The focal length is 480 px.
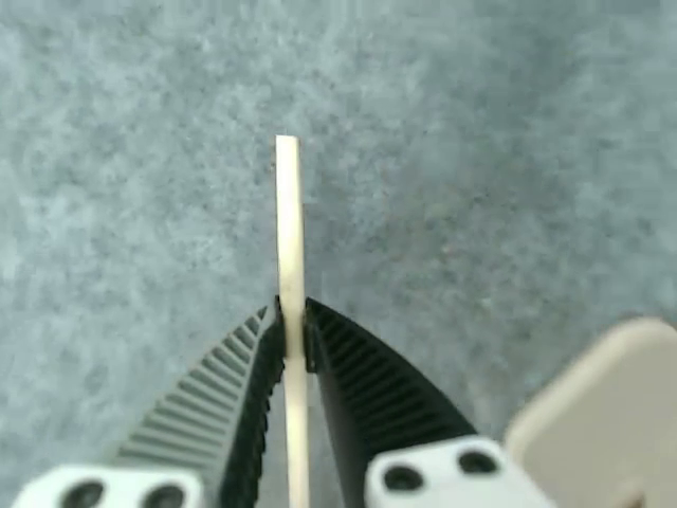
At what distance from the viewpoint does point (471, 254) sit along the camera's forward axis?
0.140 m

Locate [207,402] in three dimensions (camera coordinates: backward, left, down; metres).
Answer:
(-0.091, 0.025, 0.028)

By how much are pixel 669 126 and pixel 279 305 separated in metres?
0.121

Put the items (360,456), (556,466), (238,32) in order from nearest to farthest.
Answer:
(360,456), (238,32), (556,466)

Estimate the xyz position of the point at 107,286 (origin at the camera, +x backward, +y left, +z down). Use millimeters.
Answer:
(-131, 63, 8)

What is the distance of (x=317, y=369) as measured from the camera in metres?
0.107

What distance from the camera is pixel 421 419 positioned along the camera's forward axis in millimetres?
85

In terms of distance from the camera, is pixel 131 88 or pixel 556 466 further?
pixel 556 466

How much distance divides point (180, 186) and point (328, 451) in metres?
0.094

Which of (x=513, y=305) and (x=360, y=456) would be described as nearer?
(x=360, y=456)

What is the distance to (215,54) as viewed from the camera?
0.387 ft

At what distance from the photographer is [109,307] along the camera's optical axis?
13.2 cm

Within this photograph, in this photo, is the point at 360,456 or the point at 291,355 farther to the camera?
the point at 291,355

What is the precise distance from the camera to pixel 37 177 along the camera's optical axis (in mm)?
121

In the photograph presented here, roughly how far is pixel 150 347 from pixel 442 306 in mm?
86

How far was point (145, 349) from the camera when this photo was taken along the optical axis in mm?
137

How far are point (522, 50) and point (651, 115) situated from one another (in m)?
0.044

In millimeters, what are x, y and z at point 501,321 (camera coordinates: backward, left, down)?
(-147, -50, 20)

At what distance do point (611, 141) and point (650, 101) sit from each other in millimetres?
15

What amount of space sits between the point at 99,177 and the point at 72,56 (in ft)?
0.094

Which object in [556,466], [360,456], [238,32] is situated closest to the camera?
[360,456]

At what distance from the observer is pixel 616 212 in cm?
14.2

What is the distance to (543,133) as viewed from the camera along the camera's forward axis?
0.434 feet
